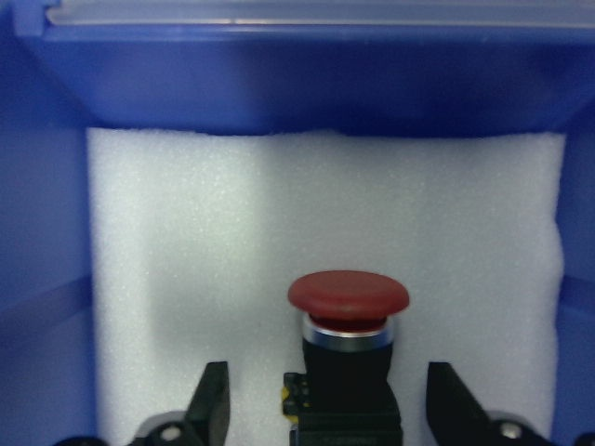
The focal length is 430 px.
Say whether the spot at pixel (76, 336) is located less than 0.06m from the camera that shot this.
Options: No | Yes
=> No
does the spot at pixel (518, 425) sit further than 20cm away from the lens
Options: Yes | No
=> No
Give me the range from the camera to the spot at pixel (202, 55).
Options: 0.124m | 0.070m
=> 0.124m
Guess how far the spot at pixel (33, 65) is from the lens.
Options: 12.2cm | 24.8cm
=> 12.2cm
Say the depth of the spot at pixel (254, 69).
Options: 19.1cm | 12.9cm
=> 12.9cm
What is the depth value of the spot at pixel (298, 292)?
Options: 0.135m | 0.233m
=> 0.135m
